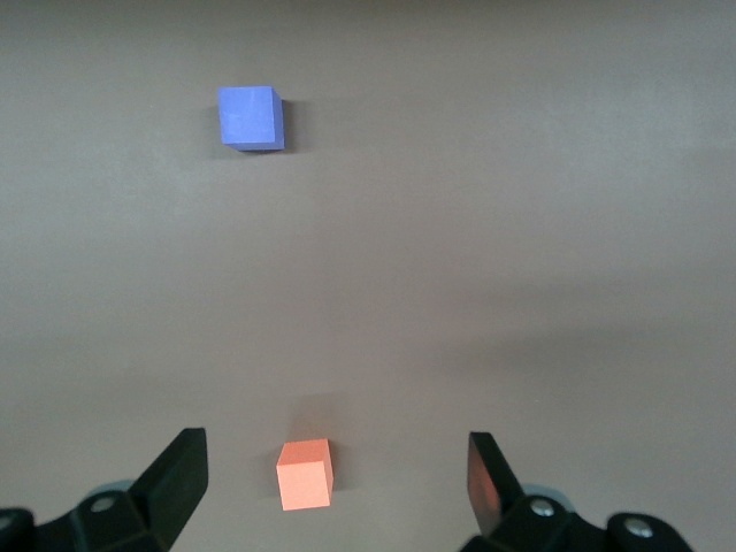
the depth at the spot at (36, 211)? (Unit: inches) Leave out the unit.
21.9
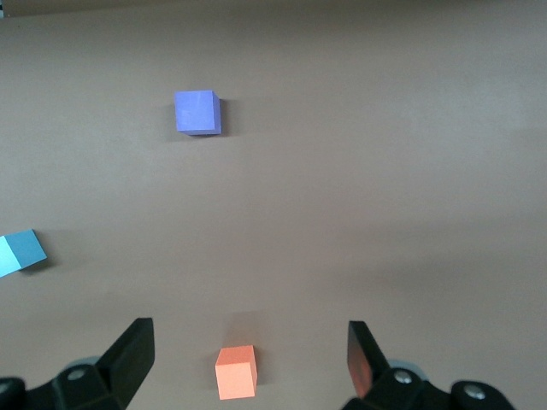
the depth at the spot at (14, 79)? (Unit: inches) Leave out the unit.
22.3
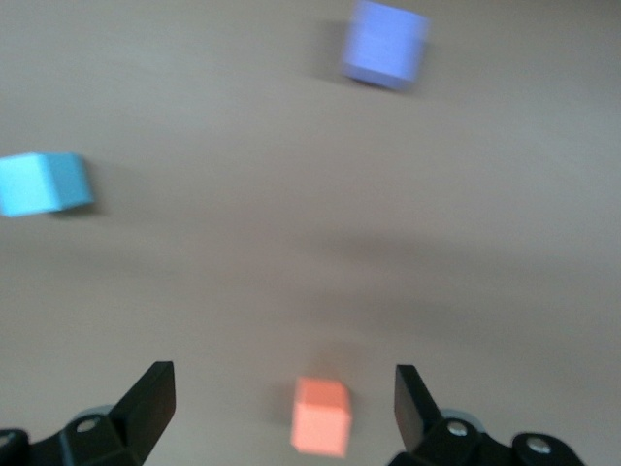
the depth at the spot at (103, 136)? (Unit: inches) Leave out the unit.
17.5
